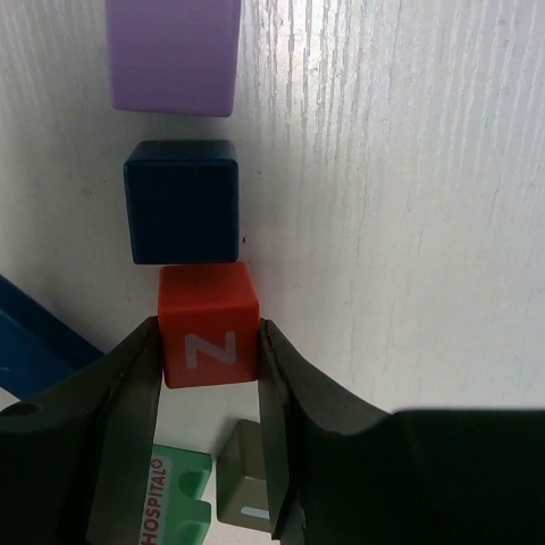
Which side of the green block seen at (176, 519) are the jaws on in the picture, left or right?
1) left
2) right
2) right
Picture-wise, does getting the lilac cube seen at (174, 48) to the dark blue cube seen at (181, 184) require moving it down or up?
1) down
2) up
1) down
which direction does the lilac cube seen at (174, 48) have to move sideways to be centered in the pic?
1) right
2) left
1) right
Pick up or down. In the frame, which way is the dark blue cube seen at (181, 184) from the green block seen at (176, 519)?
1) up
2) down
1) up
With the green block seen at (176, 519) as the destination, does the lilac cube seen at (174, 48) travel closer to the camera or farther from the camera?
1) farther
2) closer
1) farther
